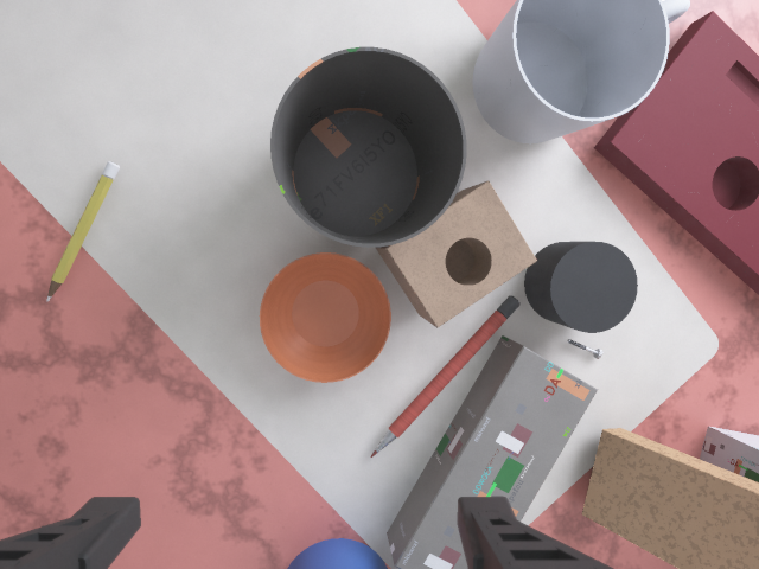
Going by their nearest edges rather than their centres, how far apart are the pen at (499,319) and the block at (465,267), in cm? 2.3
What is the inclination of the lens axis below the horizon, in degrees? 82
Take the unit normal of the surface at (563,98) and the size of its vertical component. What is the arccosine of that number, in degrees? 0
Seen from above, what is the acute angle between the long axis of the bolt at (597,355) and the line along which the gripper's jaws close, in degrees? 24
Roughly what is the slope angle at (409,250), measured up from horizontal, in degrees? 0
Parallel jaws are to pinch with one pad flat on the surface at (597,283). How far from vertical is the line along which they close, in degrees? 0
